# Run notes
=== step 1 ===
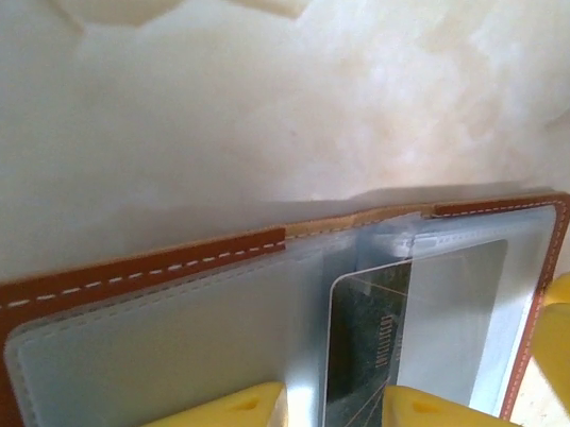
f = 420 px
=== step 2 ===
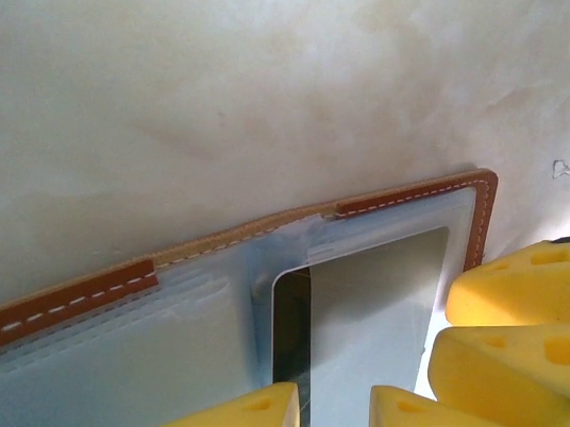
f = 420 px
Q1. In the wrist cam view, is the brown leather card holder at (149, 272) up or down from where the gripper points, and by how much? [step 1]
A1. 36 mm up

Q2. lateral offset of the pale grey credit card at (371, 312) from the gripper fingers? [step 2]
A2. 10 mm right

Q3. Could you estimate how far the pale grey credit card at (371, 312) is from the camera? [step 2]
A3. 115 mm

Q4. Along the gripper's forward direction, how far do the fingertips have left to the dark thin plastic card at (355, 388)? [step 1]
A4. 9 mm

